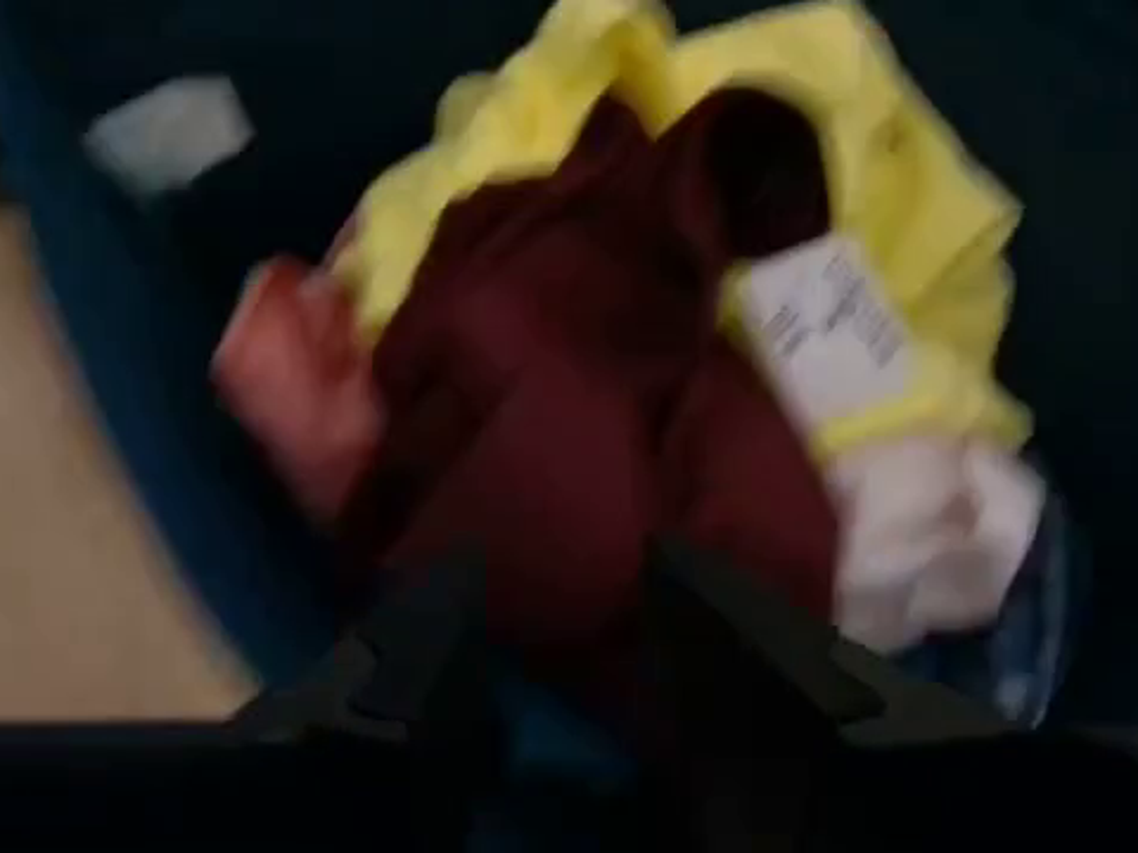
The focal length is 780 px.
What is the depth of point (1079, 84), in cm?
24.0
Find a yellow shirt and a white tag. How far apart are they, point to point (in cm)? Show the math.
Yellow shirt: pixel (925, 212), depth: about 27.3 cm
White tag: pixel (178, 129), depth: about 28.4 cm
Offset across the image: about 27.3 cm
Depth offset = 28.4 - 27.3 = 1.1 cm
Total distance = sqrt(offset across the image^2 + depth offset^2) = sqrt(27.3^2 + 1.1^2) = 27.3 cm
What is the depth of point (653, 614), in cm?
10.0
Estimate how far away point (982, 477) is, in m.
0.217
